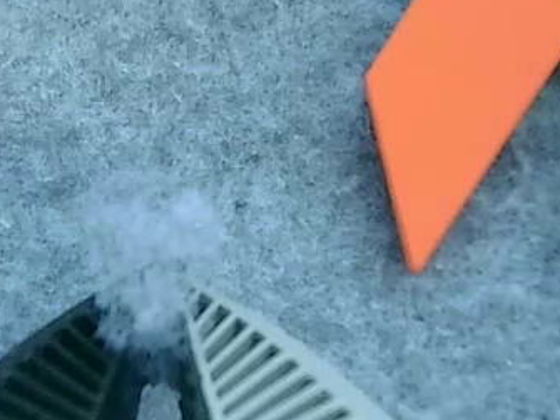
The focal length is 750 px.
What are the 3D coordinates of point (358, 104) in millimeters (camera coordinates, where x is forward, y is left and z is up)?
(132, -14, 18)

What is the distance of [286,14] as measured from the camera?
133mm

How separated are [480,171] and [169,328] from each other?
53 millimetres

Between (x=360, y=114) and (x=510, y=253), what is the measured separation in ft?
0.111

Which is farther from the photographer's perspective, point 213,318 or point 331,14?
point 331,14

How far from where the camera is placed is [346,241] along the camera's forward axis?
0.130 m

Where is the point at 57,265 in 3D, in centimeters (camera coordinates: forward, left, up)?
(12.8, 3.8, -1.0)

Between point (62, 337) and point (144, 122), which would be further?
point (144, 122)

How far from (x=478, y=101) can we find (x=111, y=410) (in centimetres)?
7.1

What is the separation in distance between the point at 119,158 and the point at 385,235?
0.048m

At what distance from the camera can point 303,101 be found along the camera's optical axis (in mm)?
132

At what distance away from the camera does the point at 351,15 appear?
133 millimetres

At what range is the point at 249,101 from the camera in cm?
13.2

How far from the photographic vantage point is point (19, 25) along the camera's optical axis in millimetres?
131

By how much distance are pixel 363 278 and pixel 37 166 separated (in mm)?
60

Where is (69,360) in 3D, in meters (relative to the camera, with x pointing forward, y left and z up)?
(0.103, 0.029, -0.021)

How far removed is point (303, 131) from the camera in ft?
0.432

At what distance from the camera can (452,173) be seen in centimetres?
12.0

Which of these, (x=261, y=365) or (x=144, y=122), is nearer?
(x=261, y=365)

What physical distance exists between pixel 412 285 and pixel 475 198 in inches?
0.72

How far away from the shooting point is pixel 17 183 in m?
0.129
